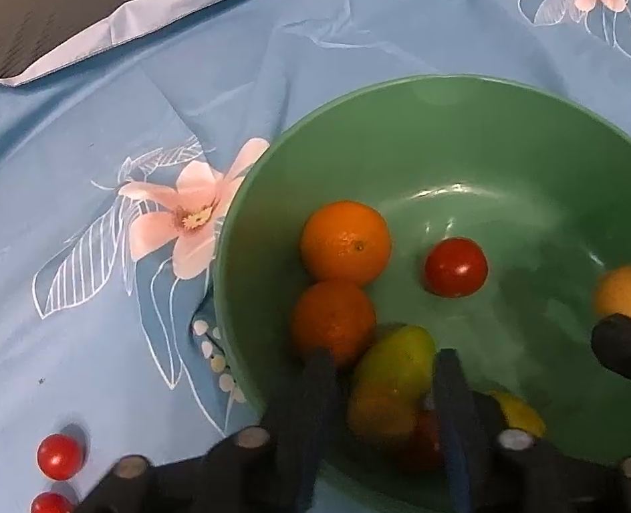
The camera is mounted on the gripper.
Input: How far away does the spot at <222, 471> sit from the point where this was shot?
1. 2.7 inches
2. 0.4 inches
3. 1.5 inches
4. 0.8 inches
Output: 1
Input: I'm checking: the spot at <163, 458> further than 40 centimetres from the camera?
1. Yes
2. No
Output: 2
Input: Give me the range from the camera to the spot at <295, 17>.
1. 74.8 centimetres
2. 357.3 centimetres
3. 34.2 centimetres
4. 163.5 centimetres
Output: 3
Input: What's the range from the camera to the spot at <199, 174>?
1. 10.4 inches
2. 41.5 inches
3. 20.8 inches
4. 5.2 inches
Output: 1
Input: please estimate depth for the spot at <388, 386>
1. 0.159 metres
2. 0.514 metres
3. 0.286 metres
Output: 1
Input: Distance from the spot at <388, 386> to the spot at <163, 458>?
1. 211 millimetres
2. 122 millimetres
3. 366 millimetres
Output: 2
